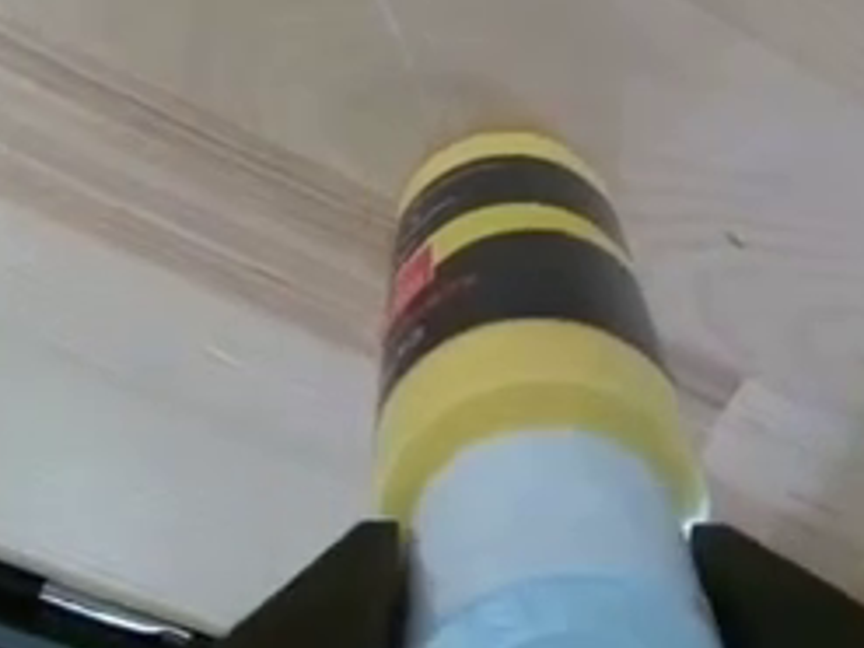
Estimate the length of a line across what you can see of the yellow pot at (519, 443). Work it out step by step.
Actual size ≈ 3.0 cm
Opposite edges: (374, 488), (691, 454)
Apparent size = √((691 − 374)² + (488 − 454)²) = 319 px
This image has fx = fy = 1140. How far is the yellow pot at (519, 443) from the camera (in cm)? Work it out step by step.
Distance from the camera = focal length × actual size / apparent size = 1140 × 3.0 / 319 = 10.7 cm
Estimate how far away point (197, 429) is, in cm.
19.2
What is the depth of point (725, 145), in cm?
17.0
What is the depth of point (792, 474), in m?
0.201
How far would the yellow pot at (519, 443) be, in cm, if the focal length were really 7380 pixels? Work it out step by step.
Distance from the camera = focal length × actual size / apparent size = 7380 × 3.0 / 319 = 69.4 cm
